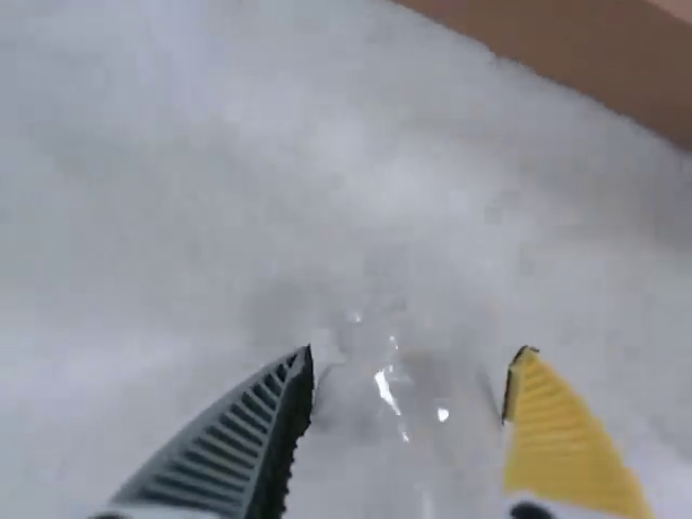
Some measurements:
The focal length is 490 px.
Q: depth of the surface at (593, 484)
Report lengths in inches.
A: 3.2 inches.
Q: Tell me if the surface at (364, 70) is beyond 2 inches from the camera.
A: Yes.
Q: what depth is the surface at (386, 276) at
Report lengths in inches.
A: 5.4 inches.
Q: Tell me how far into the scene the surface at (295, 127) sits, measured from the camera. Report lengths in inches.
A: 4.9 inches.
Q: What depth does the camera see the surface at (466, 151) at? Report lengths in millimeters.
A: 131 millimeters.
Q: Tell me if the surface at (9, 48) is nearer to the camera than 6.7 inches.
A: Yes.
